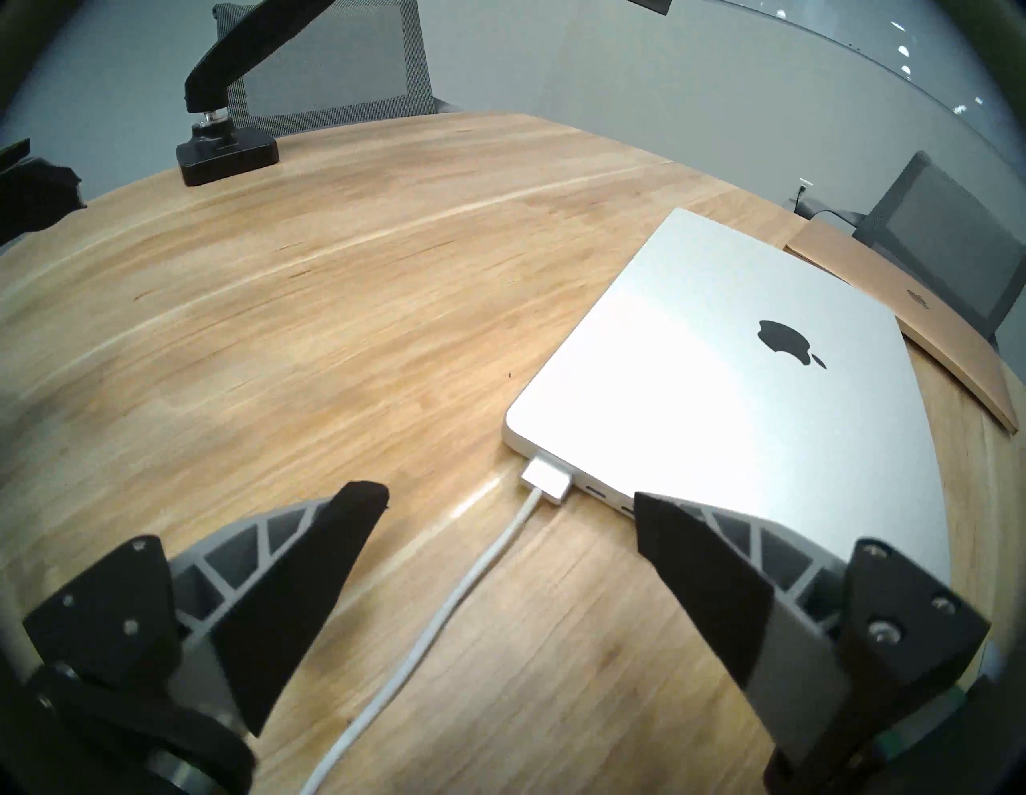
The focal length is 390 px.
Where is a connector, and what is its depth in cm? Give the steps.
Position in the image: (543, 476)
Opposite edges: (527, 466), (567, 492)
Apparent size = √((567 - 527)² + (492 - 466)²) = 48 px
Actual size ≈ 1.8 cm
Distance = focal length · actual size / apparent size = 390 · 1.8 / 48 = 14.6 cm
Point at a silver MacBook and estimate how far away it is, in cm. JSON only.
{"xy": [728, 376], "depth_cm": 19.1}
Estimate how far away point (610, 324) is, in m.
0.206
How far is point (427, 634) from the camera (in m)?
0.110
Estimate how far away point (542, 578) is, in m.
0.131
